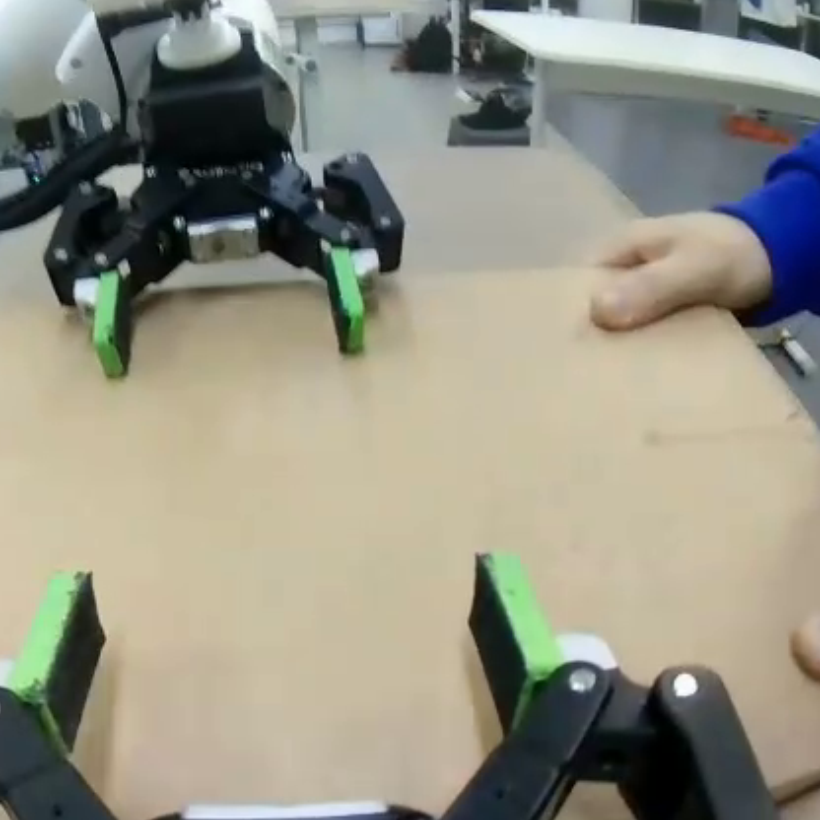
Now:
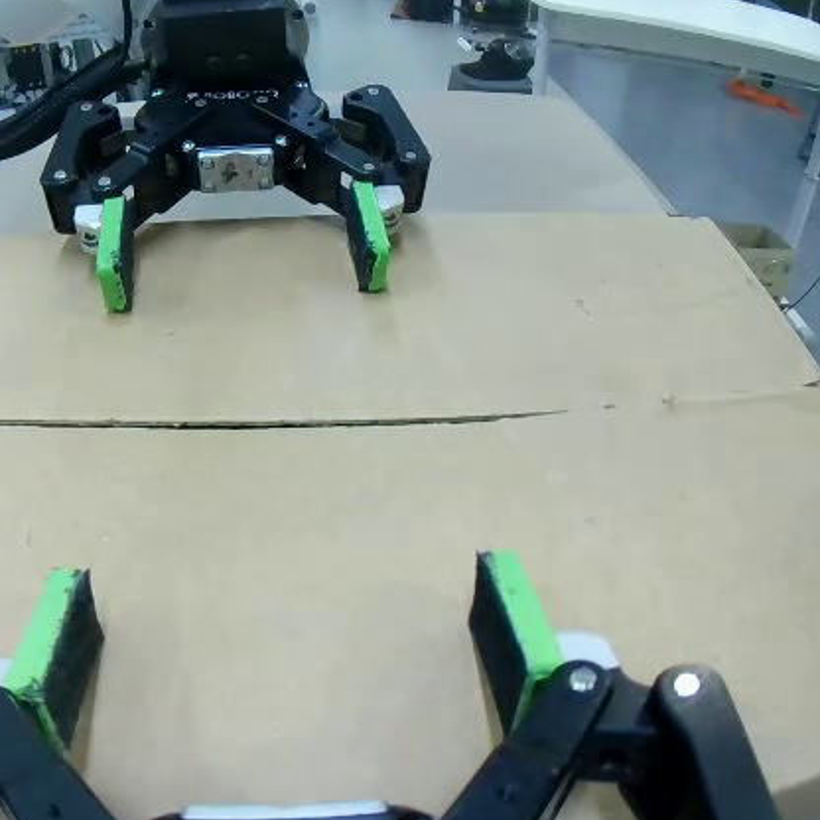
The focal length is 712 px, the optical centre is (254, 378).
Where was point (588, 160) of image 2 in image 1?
[580, 210]
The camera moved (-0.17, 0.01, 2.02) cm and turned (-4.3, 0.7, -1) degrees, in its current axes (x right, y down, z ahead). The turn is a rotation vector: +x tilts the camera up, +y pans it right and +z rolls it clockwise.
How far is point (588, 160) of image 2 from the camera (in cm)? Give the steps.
Match in image 1: (580, 210)
Lens distortion: too large to triangulate
Depth: about 57.5 cm
